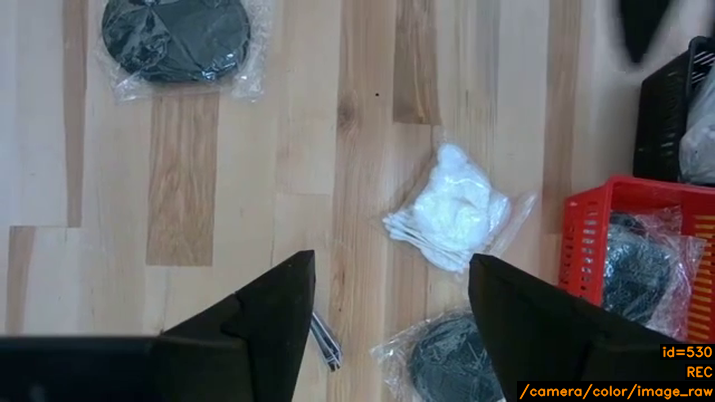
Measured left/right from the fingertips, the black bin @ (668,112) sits 23 centimeters right.
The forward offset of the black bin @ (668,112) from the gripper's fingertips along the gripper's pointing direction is 19 centimeters.
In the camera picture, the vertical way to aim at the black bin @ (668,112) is up.
